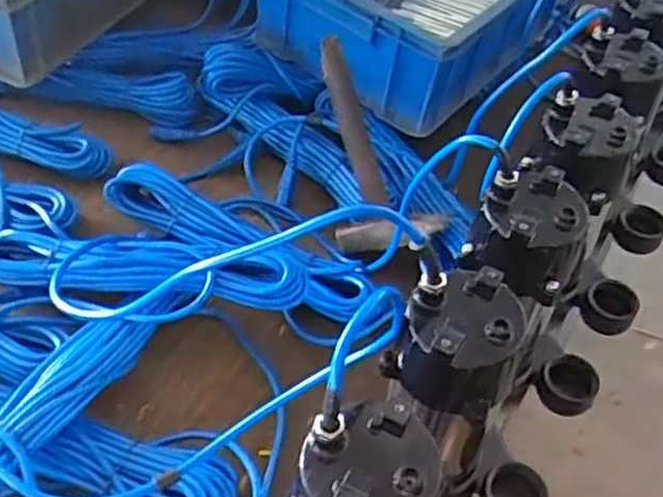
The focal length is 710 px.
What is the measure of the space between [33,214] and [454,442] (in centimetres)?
52.7

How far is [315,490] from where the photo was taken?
1.353 feet

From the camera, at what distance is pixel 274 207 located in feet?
2.884

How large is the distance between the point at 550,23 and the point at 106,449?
0.928m

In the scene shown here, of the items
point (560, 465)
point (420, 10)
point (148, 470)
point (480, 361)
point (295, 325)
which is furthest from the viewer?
point (560, 465)

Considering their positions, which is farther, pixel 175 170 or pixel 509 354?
pixel 175 170

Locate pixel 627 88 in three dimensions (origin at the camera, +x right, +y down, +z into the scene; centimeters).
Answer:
(30.0, -16.1, 71.1)

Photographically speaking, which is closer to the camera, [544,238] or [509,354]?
[509,354]

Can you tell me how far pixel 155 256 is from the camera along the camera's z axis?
2.316 ft

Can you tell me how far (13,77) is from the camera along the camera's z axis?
0.924 metres

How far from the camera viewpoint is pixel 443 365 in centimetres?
48.0

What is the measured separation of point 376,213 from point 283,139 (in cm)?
49.4

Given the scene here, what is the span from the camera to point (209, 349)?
2.427 feet

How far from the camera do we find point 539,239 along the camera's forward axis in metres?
0.555

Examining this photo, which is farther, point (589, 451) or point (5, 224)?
point (589, 451)

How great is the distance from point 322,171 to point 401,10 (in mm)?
353

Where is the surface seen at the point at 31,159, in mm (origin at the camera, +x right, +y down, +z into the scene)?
(-374, -111, 885)

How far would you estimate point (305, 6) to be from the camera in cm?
88.7

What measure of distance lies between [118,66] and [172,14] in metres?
0.226

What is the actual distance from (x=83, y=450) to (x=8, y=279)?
0.699 feet

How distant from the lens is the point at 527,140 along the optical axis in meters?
0.675

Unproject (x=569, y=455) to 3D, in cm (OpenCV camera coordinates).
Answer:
(53.4, 46.4, 157.2)

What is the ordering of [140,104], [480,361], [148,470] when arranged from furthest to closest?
[140,104]
[148,470]
[480,361]
